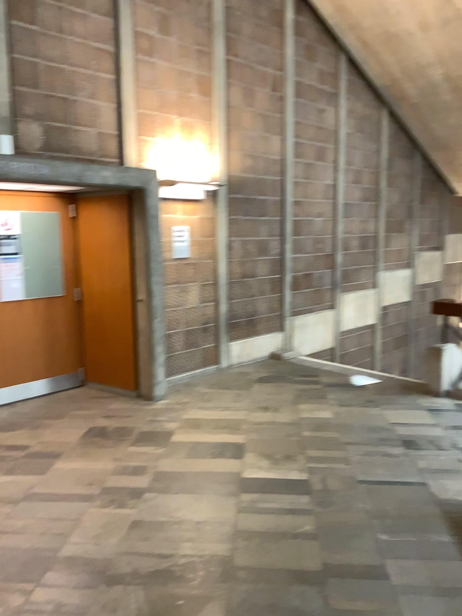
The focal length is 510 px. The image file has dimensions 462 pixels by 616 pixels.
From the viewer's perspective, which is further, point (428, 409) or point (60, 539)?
point (428, 409)

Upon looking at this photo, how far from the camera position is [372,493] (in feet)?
10.4

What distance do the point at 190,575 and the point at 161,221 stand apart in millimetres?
3288

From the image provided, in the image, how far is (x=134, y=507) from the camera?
10.0 ft

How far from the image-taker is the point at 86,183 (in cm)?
431

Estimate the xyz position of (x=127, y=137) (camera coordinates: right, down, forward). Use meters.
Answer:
(-0.99, -1.58, 4.91)

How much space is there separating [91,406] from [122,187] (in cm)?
208

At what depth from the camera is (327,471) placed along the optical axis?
11.4 ft

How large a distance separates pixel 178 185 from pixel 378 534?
3527mm

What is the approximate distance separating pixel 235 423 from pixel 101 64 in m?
3.44

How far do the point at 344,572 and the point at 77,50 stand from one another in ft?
14.7

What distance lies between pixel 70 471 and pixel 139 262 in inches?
82.8

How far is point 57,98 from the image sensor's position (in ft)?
14.4

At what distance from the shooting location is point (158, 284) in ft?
16.3

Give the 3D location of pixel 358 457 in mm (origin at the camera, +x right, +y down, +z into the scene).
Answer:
(927, 1125, 3684)

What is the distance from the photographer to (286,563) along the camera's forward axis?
2531 mm

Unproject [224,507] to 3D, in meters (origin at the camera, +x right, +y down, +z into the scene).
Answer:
(-0.04, 1.23, 3.04)

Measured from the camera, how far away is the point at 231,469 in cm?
353

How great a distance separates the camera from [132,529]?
9.27 feet
